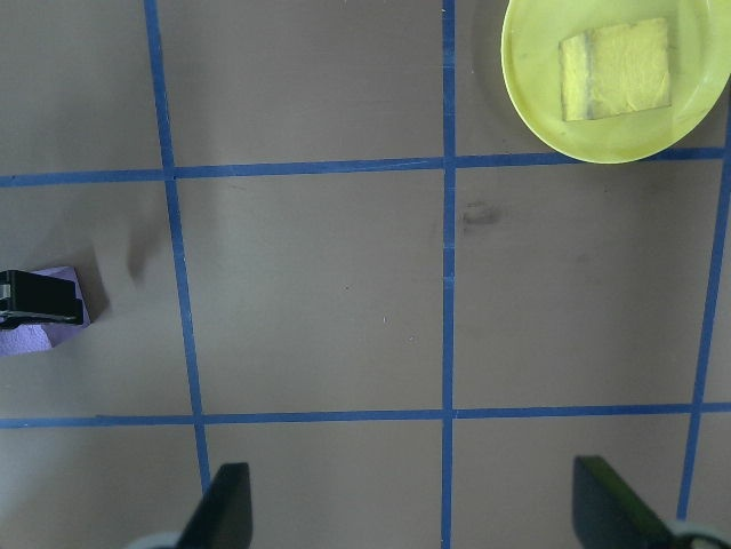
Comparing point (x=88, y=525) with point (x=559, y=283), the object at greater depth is point (x=88, y=525).
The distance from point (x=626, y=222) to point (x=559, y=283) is 7.7 cm.
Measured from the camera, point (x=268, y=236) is 47.4 cm away.
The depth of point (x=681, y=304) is 48.2 cm.
